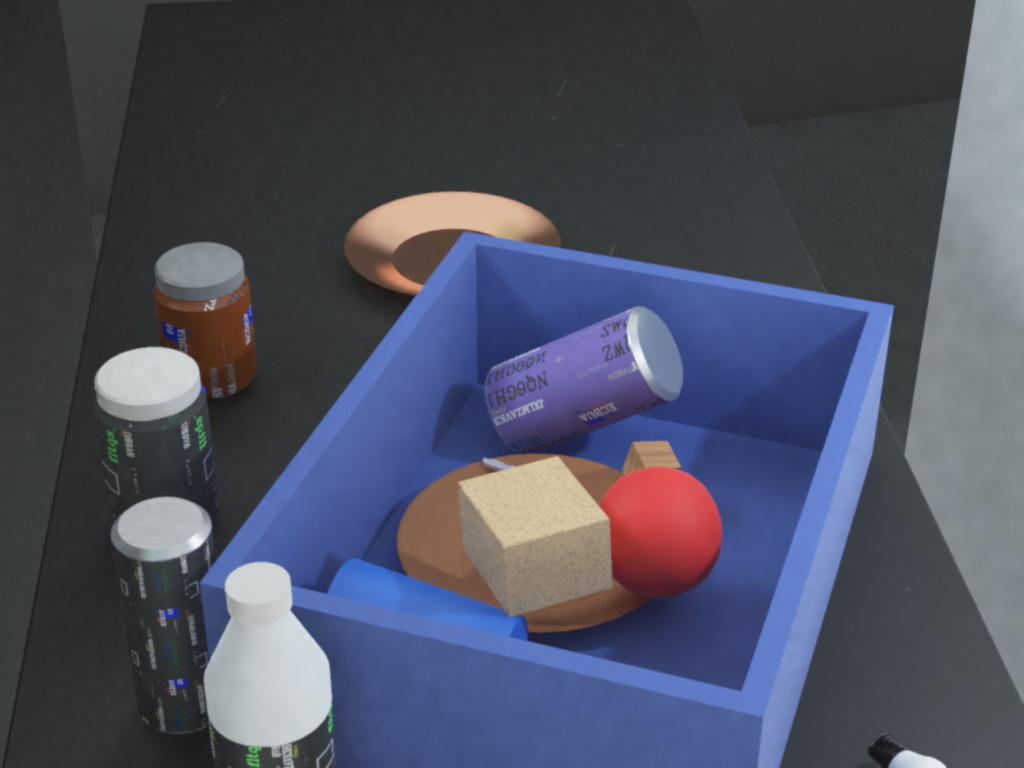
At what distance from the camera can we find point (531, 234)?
4.780ft

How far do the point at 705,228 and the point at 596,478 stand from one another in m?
0.392

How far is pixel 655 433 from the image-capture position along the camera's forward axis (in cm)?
124.0

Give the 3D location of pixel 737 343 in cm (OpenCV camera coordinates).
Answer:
(15.3, -2.7, 119.8)

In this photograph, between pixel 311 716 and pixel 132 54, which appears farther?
pixel 132 54

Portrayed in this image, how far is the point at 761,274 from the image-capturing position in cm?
142.9

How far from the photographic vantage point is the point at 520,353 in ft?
4.144

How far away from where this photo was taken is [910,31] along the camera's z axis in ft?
12.349

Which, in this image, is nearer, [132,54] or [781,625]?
[781,625]

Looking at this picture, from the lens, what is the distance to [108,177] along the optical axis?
11.182 ft

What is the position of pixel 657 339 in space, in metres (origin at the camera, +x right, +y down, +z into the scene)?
(0.096, -0.029, 1.162)

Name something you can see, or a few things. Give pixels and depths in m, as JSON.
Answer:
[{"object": "box", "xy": [535, 536], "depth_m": 0.972}]

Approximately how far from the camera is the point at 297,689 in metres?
0.832

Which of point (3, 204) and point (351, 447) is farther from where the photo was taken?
point (3, 204)

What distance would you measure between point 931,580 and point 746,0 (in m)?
2.662

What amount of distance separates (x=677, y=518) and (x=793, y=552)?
90 mm

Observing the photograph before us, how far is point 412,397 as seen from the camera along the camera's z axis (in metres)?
1.156

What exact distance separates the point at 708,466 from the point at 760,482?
0.125 feet
